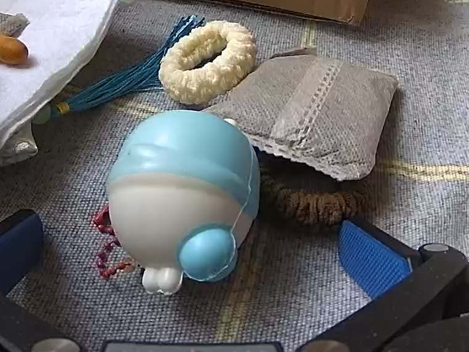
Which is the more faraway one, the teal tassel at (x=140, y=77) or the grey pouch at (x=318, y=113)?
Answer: the teal tassel
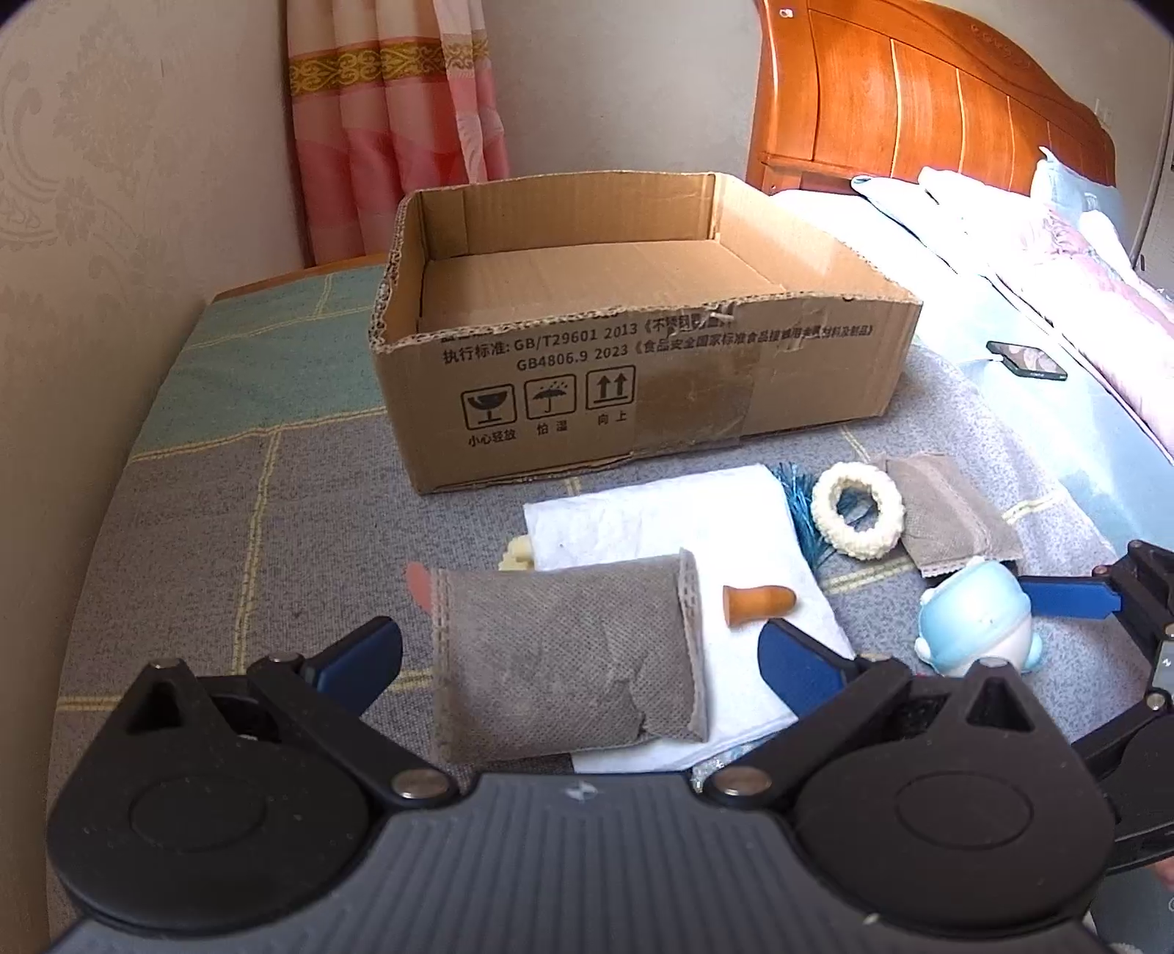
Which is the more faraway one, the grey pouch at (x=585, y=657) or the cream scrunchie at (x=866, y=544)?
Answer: the cream scrunchie
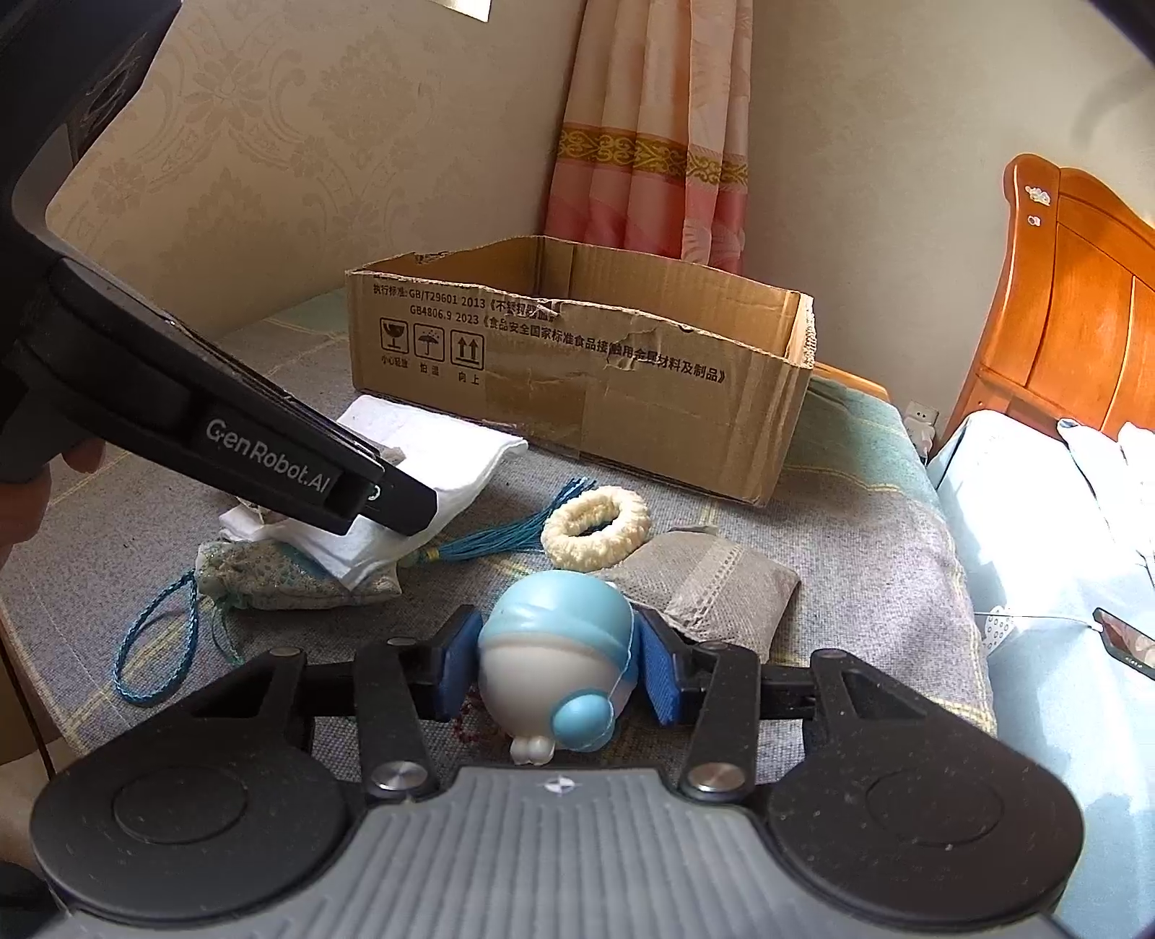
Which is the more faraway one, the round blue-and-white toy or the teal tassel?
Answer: the teal tassel
